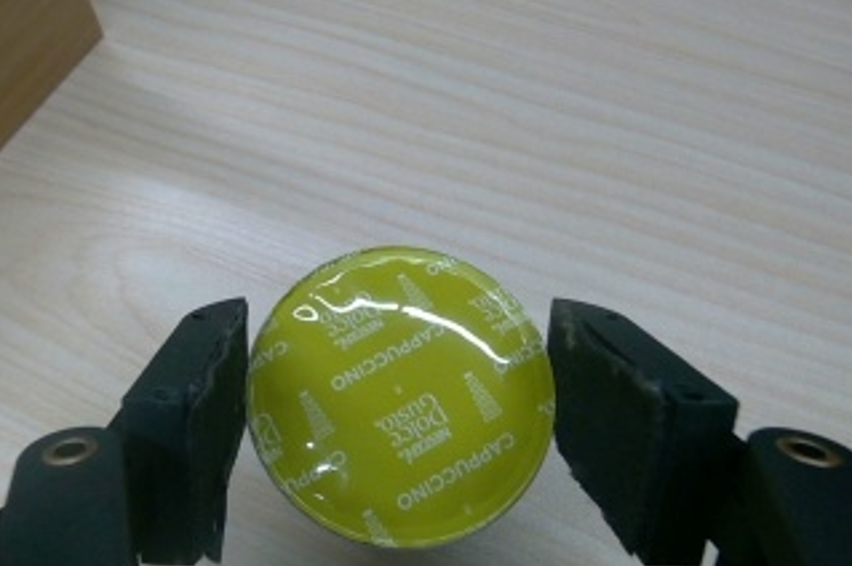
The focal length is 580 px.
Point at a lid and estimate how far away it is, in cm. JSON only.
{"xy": [404, 388], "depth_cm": 8.3}
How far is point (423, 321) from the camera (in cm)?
8.7
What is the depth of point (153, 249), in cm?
17.7
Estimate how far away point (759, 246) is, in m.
0.18
